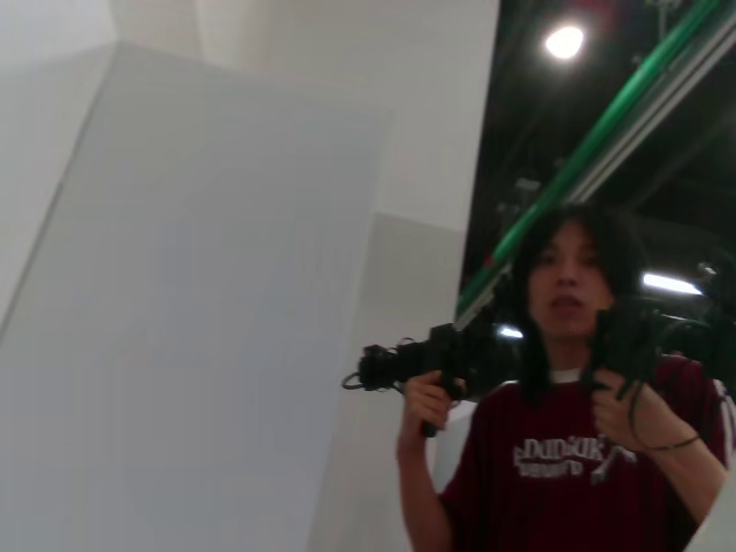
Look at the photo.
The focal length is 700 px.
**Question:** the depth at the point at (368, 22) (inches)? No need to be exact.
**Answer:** 97

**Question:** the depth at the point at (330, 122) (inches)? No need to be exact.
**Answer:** 38

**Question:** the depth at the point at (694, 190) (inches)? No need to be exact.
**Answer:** 171

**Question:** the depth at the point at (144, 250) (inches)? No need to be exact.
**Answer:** 33

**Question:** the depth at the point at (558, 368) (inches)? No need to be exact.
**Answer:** 46

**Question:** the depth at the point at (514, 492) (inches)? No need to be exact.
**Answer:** 44

